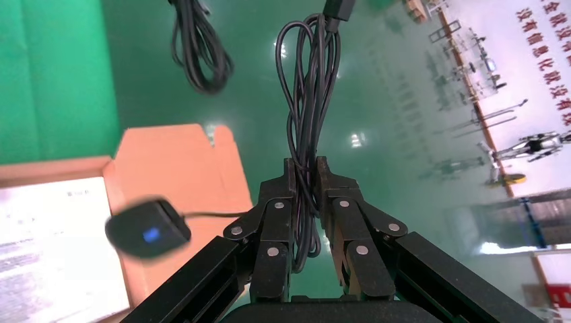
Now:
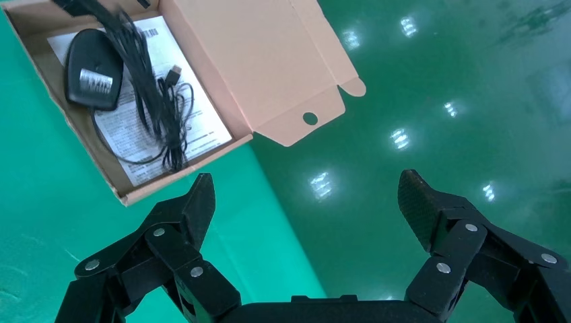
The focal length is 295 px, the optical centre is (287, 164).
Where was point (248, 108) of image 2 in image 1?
[154, 284]
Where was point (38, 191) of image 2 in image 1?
out of view
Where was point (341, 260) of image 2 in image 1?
out of view
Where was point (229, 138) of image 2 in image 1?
[128, 305]
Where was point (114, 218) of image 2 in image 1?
out of view
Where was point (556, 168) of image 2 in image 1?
out of view
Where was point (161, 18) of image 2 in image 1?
[101, 178]
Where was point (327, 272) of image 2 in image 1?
out of view
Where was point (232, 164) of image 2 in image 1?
out of view
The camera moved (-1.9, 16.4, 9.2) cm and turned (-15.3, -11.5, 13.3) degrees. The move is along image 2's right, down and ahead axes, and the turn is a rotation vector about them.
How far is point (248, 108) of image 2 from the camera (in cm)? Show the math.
Same point in image 1: (154, 284)
Lens distortion: small
With the camera's turn undone = (154, 284) rotated by (15.3, 11.5, -13.3) degrees = (245, 213)
Disparity in y = 213 − 108 = 105 px
Pixels from centre = 213 − 164 = 49 px
Depth = (focal length × move down − pixels from centre × move ahead) / disparity = (295 × 16.4 − 49 × 9.2) / 105 = (4838 − 450.8) / 105 = 4387.2 / 105 = 41.8 cm
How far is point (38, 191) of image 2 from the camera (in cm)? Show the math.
Same point in image 1: out of view, so can't triangulate
Depth by eye ≈ 31.8 cm
